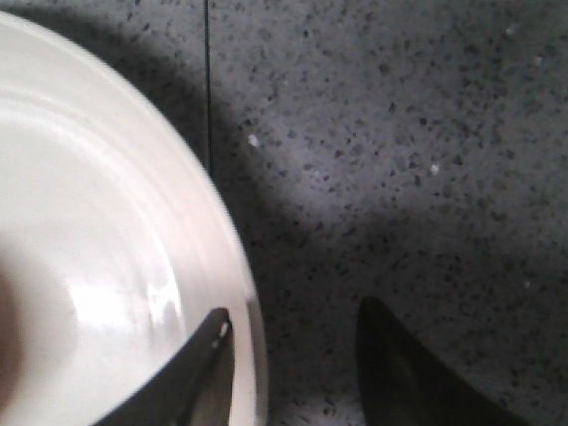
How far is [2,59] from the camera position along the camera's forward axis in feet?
0.47

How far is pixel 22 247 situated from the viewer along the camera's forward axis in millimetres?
160

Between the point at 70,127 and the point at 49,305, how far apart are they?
57mm

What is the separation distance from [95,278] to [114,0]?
0.287 feet

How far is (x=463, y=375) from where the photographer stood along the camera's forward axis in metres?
0.14

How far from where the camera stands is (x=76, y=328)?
0.16 m

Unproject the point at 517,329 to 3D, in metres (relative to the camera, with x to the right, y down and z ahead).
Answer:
(0.067, 0.034, 0.142)

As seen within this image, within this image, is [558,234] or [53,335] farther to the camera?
[53,335]

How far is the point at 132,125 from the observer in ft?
0.44

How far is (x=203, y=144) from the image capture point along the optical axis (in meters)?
0.15

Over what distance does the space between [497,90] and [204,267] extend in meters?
0.10

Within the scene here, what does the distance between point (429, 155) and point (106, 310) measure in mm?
110

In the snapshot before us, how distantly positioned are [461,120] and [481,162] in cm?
1.4

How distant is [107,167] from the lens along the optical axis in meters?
0.15

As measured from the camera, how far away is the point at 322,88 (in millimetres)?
147

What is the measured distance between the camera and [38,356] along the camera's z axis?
0.16 m

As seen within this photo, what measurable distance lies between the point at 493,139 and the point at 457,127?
0.036 ft

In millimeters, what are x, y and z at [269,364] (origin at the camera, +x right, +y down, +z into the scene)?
(-5, 47, 152)

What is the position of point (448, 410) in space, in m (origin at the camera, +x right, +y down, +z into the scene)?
(0.023, 0.028, 0.070)
